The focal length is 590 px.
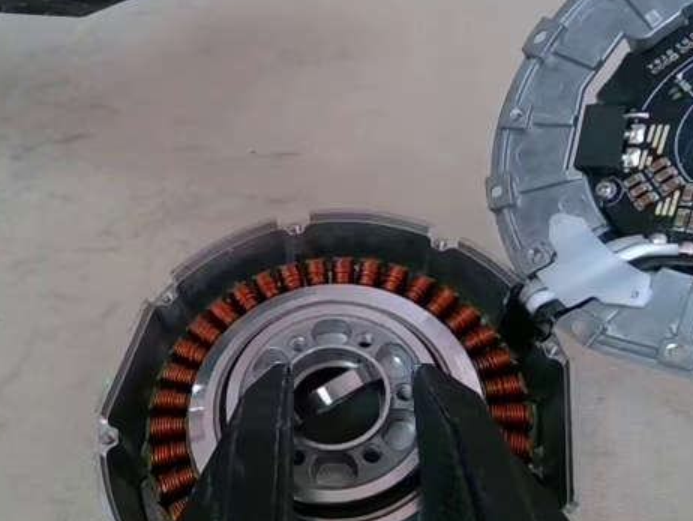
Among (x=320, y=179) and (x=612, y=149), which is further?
(x=320, y=179)

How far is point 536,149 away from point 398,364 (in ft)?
0.162

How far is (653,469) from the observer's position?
11.9cm

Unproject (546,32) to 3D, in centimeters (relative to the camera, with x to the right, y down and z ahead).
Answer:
(3.8, -4.3, 11.9)

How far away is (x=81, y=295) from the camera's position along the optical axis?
0.494ft

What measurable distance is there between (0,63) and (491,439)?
237mm

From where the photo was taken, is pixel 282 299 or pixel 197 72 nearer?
pixel 282 299

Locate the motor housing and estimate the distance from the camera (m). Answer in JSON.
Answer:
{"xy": [332, 442], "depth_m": 0.095}

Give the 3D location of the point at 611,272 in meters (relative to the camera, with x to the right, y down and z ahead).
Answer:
(0.045, 0.002, 0.105)

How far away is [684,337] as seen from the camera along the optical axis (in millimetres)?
98

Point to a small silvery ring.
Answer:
[332,382]

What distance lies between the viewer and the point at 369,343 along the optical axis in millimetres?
112

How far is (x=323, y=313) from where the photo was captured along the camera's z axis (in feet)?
0.375

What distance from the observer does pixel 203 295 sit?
4.79 inches

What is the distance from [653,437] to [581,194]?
0.173ft

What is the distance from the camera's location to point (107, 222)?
16.8 cm

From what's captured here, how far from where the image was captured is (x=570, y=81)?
0.117m

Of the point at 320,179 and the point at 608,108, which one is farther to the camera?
the point at 320,179

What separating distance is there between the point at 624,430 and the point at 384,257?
0.060 metres
